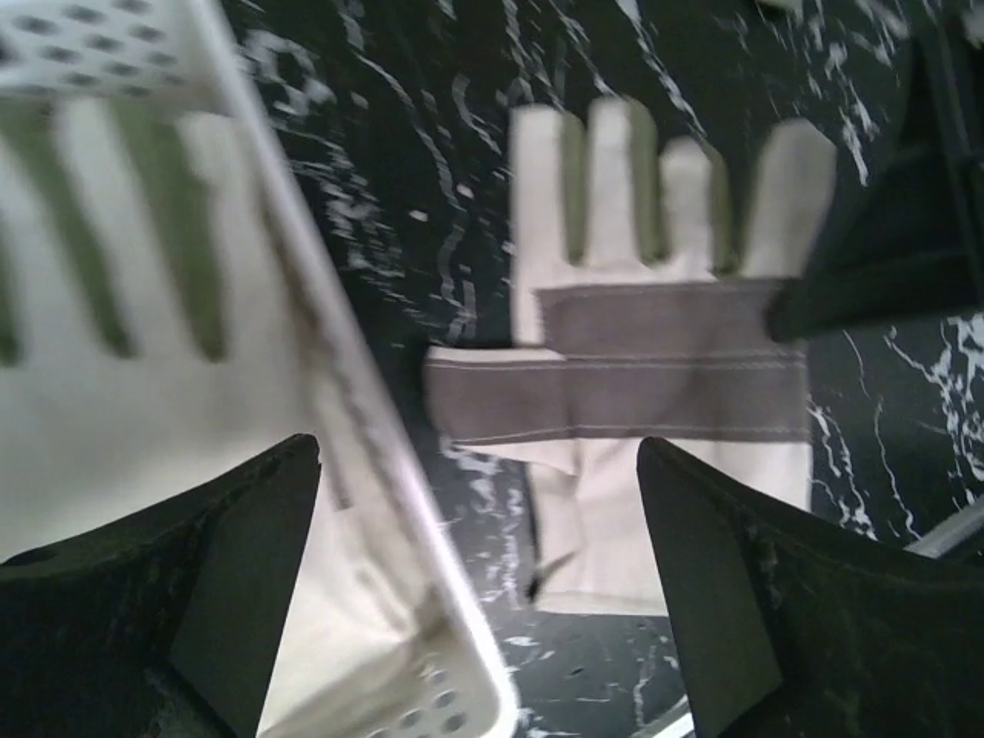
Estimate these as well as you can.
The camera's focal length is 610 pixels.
remaining gripper advance to the glove located at 637,339 = 125mm
end effector advance needed to reach the basket located at 165,53 = 151mm
left or right from the jaws to the basket located at 165,53 = left
